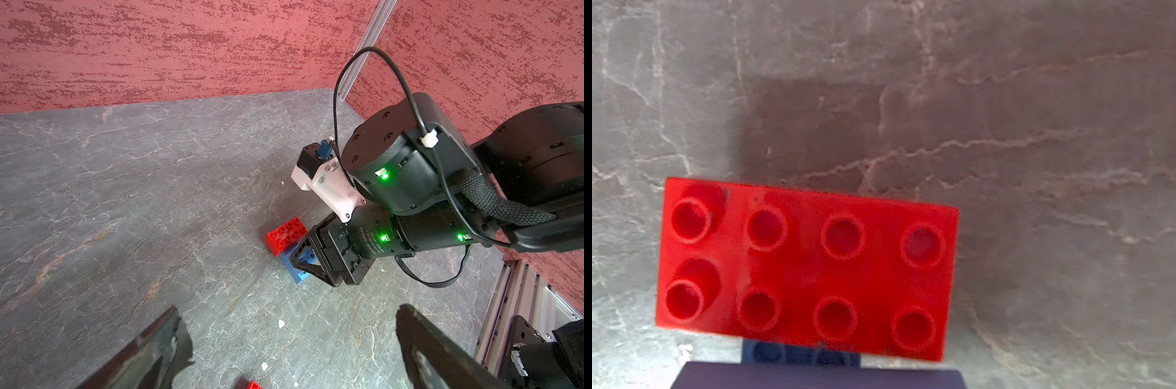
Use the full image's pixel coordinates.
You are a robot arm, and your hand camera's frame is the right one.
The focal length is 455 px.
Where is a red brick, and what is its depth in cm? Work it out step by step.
Location: (806, 267)
Opposite edges: (660, 253), (952, 284)
Span in pixels = sqrt((952 - 660)^2 + (284 - 253)^2) = 294 px
Actual span: about 6.3 cm
Distance from the camera = focal length * actual span / span in pixels = 455 * 6.3 / 294 = 9.8 cm
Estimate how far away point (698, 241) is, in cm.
9.6
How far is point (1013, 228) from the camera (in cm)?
13.1
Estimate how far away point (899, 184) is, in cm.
13.2
